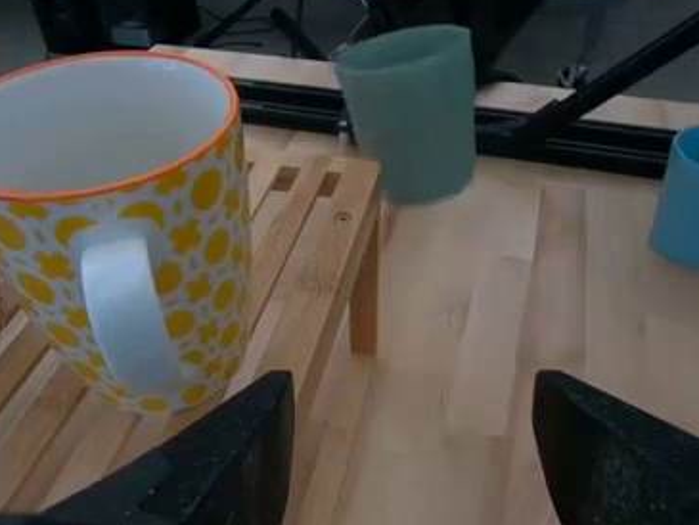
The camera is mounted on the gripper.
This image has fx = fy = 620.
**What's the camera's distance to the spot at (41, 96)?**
203 millimetres.

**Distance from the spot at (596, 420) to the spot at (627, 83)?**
586 millimetres.

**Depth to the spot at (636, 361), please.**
460 millimetres.

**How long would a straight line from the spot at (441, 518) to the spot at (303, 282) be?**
185 millimetres.

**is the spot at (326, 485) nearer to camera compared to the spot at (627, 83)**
Yes.

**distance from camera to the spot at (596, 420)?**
82 millimetres.

